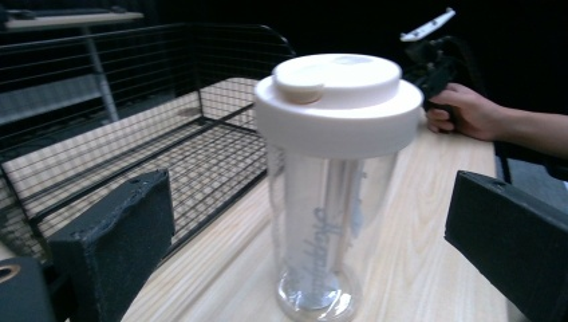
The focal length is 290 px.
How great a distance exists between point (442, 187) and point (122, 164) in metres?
0.420

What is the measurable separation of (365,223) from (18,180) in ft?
1.422

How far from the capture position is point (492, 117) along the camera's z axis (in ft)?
1.421

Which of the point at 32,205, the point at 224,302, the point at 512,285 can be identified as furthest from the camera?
the point at 32,205

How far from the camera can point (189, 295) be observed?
234 mm

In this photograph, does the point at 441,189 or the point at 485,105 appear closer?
the point at 441,189

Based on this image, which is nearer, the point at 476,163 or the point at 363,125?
the point at 363,125

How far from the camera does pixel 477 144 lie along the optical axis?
1.460 ft

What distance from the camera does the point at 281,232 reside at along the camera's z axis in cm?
17.7

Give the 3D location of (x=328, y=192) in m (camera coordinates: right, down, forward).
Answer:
(0.021, 0.015, 0.140)

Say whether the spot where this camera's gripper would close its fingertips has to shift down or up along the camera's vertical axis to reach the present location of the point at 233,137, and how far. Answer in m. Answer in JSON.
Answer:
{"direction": "up", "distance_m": 0.046}

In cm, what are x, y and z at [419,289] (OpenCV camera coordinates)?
(11.0, 10.3, 23.4)

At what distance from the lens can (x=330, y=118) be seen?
0.116 m

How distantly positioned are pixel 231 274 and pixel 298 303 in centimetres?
7.5

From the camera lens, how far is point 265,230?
29.7cm

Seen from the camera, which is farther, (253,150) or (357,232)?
(253,150)

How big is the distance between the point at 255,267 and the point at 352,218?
0.139 meters

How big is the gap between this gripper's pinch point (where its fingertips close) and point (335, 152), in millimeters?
19

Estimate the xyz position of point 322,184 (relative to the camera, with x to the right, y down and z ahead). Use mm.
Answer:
(18, 11, 138)

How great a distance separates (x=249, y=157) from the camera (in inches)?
16.43

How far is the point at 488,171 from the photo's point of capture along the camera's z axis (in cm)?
38.3

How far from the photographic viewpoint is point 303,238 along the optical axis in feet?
0.536

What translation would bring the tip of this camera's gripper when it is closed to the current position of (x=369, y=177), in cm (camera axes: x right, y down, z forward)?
(3.1, 0.0, 2.4)

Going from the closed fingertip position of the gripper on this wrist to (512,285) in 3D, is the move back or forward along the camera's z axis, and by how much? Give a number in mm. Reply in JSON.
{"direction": "back", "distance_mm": 41}

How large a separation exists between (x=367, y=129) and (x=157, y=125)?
0.484 metres

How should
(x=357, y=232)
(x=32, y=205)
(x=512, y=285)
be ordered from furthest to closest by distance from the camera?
(x=32, y=205) → (x=357, y=232) → (x=512, y=285)

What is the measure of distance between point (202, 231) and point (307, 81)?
0.224 meters
